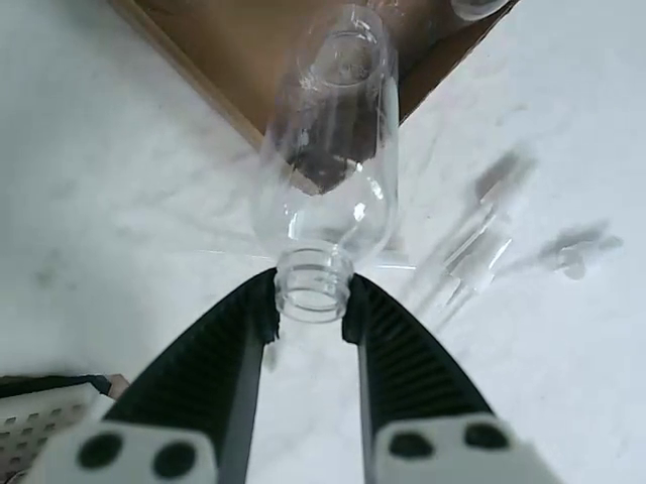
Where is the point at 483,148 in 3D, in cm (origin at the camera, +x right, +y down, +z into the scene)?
(10.5, -6.5, 31.5)

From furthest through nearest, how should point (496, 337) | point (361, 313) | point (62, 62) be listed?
point (496, 337)
point (62, 62)
point (361, 313)

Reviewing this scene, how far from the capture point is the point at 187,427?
0.082 meters

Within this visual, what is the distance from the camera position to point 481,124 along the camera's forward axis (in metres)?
0.313

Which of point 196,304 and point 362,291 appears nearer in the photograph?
point 362,291

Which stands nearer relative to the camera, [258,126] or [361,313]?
[361,313]

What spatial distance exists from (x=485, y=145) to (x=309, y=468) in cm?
25.3

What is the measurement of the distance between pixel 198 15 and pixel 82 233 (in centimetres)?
13.8

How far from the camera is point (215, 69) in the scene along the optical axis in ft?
0.848

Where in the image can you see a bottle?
[329, 171]

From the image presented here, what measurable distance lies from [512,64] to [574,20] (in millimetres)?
59

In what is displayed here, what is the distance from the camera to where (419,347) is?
0.107m

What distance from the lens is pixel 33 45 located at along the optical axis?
24.1cm

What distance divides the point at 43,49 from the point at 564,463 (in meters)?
0.462

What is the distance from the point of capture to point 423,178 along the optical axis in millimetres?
307

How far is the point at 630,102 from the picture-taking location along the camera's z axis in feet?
1.119

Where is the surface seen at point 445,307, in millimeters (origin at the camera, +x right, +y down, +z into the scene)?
(81, 46, 323)

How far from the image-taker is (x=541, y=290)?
34.2cm
